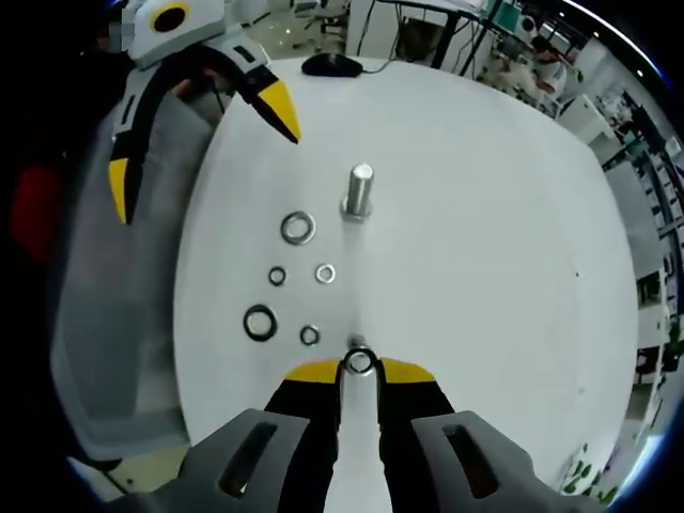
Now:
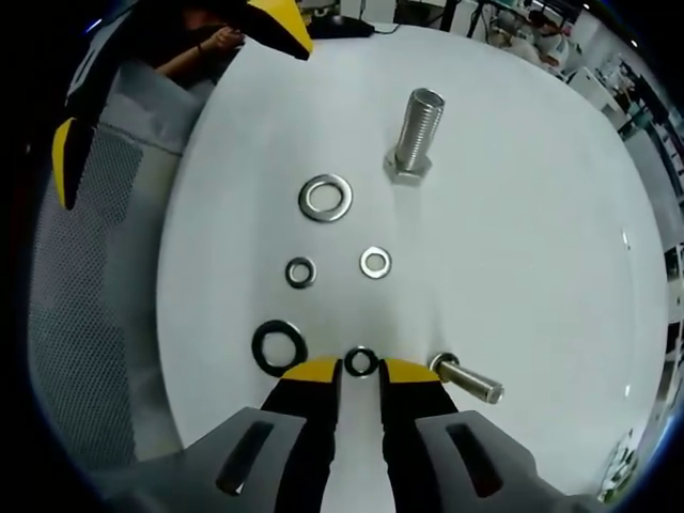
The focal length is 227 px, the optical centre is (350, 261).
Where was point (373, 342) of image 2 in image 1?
[321, 324]
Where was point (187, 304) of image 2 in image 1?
[199, 290]
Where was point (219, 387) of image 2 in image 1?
[217, 349]
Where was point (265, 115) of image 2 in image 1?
[262, 155]
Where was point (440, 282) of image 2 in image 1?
[368, 290]
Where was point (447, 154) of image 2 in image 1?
[390, 198]
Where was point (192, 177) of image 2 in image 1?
[205, 198]
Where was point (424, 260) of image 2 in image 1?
[358, 274]
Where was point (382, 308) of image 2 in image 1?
[327, 302]
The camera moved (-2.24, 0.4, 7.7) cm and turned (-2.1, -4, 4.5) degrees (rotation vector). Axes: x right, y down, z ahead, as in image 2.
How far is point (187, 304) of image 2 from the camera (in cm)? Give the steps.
Match in image 1: (199, 290)
Lens distortion: too large to triangulate
Depth ≈ 13.0 cm
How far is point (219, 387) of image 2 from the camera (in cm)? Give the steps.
Match in image 1: (217, 349)
Lens distortion: too large to triangulate
Depth ≈ 11.6 cm
